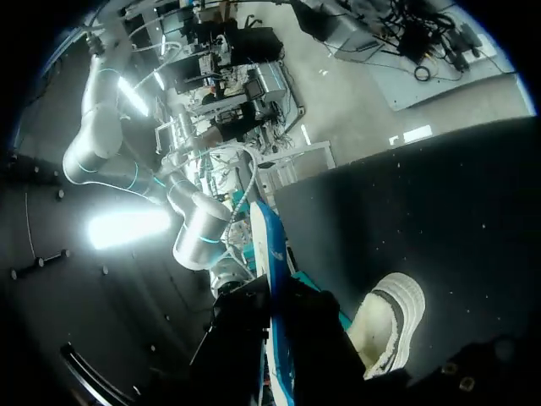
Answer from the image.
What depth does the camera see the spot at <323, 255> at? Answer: Roughly 16.4 inches
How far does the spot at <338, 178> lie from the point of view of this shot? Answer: Roughly 9.7 inches
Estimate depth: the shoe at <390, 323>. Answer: Roughly 5.5 inches
